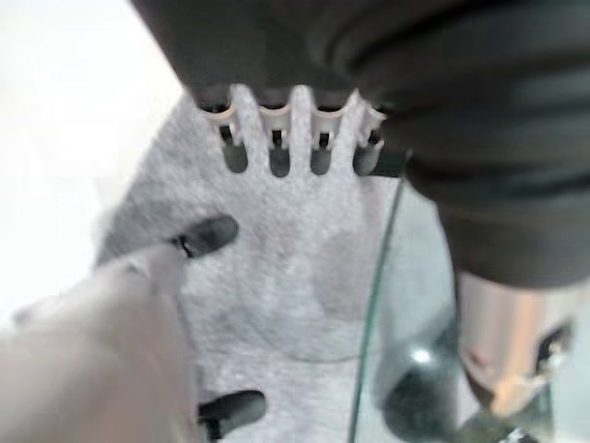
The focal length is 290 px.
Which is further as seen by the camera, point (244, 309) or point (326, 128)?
point (244, 309)

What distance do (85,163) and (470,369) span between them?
2.269 ft

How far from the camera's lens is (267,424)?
2.185 ft

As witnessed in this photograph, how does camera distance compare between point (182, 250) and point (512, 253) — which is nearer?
point (512, 253)

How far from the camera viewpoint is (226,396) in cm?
62.9

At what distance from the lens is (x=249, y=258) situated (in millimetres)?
638

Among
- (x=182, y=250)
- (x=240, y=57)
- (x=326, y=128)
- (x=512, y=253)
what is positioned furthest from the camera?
(x=182, y=250)

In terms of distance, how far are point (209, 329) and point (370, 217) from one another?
458mm

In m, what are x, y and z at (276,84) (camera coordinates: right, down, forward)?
(-0.007, -0.040, 0.074)

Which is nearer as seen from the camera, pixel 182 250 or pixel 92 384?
pixel 92 384

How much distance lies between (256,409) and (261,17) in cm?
71.2

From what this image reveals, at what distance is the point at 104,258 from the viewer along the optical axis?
570mm

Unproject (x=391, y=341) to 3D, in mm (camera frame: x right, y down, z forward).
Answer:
(89, 103, 288)

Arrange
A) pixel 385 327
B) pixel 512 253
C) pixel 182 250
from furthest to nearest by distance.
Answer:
pixel 182 250 → pixel 385 327 → pixel 512 253

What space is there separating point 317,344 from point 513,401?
26.31 inches

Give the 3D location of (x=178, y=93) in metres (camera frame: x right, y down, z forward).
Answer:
(-0.255, -0.299, 0.593)

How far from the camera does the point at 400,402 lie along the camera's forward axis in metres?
0.29

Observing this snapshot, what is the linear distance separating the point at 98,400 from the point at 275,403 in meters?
0.60

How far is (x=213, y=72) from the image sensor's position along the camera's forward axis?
72 millimetres

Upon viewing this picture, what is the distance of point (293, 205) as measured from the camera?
2.169ft

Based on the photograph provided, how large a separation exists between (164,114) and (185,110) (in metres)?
0.04

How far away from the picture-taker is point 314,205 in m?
0.68

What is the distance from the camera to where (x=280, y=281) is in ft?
2.16
